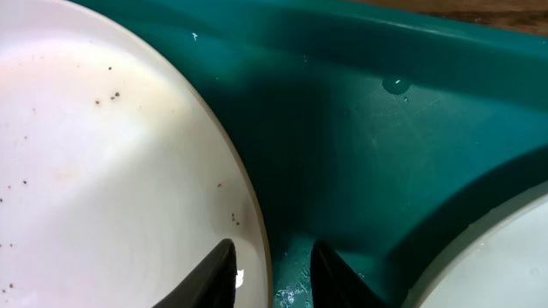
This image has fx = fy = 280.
depth from camera for point [267, 60]
Roughly is fine.
Answer:
It's roughly 101 mm from the lens.
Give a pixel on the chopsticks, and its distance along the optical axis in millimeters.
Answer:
I can't tell, because I don't see any chopsticks.
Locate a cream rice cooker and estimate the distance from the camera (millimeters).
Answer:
I can't answer that: there isn't a cream rice cooker in the photo.
what is distance of the tray floor at [387, 154] to the camera
Roughly is fine.
Answer:
Roughly 98 mm from the viewpoint.
